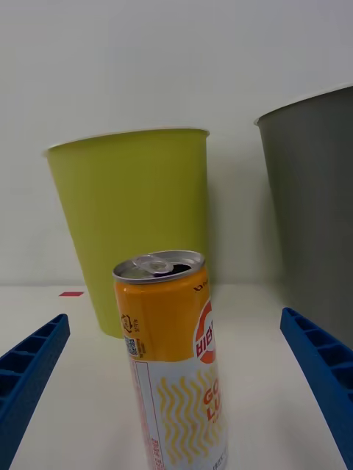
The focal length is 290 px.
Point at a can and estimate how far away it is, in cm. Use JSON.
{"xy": [165, 316], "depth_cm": 14.1}
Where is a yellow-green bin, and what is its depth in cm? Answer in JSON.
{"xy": [112, 200], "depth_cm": 28.7}
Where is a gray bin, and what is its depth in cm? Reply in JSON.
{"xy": [309, 157], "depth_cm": 24.0}
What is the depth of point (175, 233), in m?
0.314
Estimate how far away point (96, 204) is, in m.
0.292
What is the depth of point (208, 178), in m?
0.450
